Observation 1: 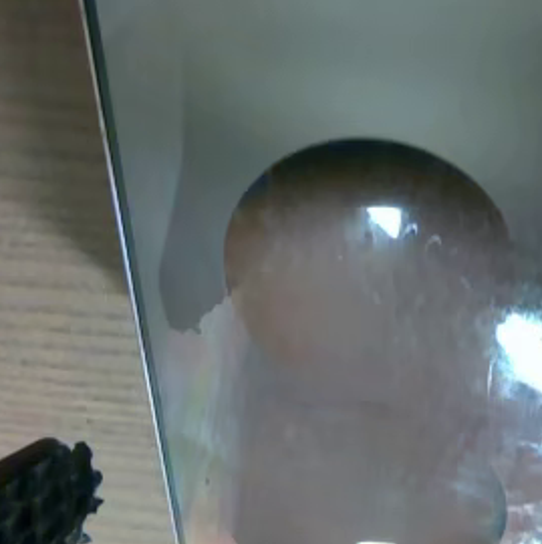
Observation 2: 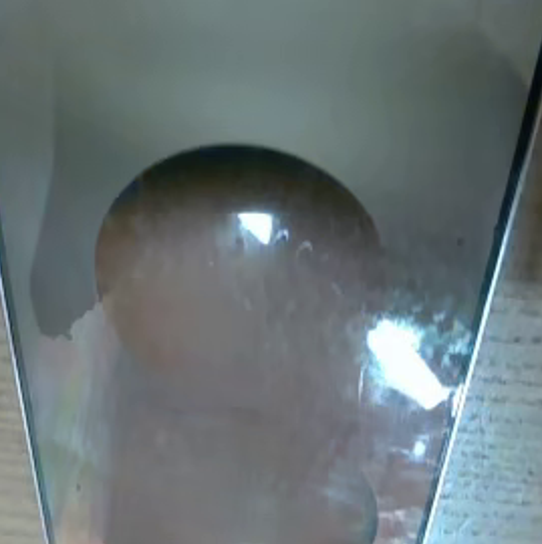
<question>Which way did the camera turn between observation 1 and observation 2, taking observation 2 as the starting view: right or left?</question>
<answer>left</answer>
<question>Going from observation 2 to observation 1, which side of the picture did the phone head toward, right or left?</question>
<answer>right</answer>
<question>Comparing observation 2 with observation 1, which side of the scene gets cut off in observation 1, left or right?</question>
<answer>right</answer>
